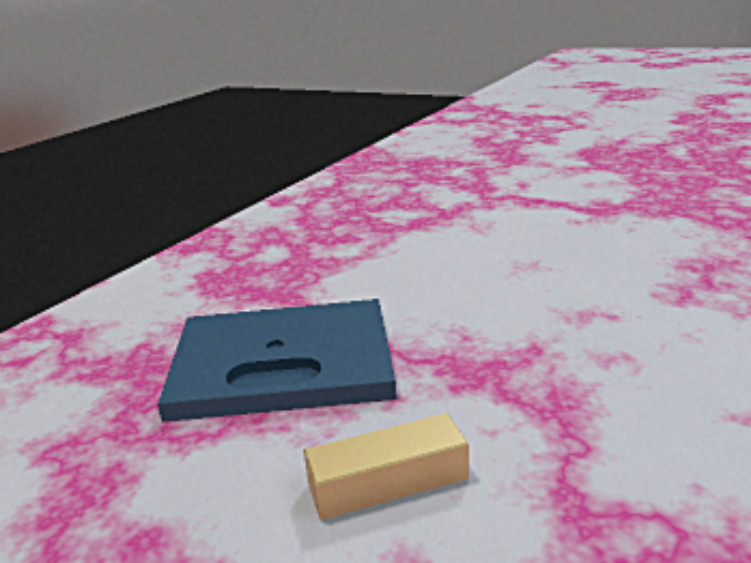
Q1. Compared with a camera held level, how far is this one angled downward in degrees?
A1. 27

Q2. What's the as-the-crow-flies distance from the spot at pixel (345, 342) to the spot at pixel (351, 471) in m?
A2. 0.10

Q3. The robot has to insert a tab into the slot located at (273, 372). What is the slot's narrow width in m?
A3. 0.02

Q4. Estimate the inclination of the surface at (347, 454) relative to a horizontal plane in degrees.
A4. 0

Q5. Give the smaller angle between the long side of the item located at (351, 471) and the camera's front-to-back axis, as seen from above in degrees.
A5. 73

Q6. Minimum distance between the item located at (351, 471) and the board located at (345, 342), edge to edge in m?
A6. 0.04

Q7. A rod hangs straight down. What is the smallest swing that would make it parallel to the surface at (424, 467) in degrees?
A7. 1

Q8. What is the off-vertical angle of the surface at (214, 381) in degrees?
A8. 89

